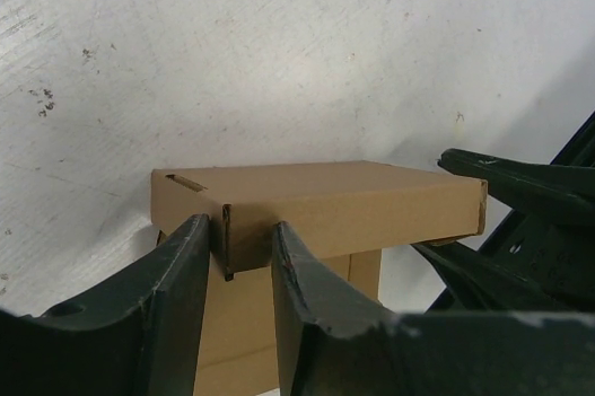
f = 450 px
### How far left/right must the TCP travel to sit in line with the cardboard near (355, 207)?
Around 4.2 cm to the right.

